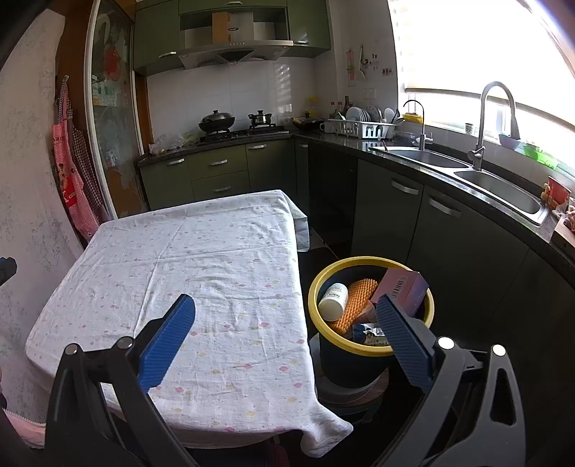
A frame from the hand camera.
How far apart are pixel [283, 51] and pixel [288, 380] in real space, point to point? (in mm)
2168 millimetres
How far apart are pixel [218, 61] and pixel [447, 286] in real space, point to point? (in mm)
2350 millimetres
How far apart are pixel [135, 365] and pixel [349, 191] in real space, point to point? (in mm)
1127 millimetres
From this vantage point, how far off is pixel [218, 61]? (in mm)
1537 millimetres
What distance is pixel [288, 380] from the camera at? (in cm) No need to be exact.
21 centimetres
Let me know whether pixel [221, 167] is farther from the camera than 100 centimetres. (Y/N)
Y
